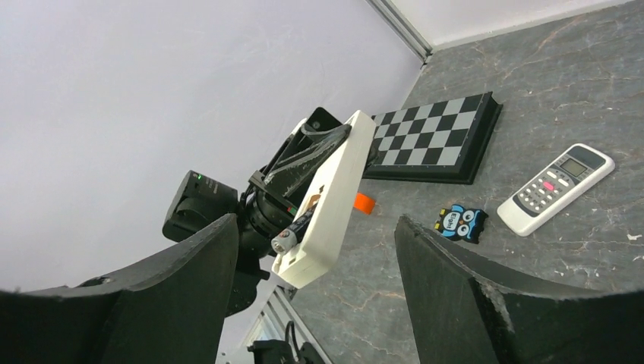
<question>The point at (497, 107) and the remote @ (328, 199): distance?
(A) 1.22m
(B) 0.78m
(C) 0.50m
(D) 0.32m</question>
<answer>(C)</answer>
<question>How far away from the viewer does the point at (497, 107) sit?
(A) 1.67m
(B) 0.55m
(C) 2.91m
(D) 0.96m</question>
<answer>(B)</answer>
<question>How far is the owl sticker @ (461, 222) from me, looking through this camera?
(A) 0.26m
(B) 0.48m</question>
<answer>(B)</answer>
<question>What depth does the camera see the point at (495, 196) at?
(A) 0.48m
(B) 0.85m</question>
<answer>(A)</answer>
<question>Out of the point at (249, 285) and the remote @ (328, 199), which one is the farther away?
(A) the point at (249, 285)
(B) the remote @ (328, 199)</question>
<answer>(A)</answer>
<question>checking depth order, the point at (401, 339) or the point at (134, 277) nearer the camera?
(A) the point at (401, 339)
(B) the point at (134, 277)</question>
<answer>(B)</answer>
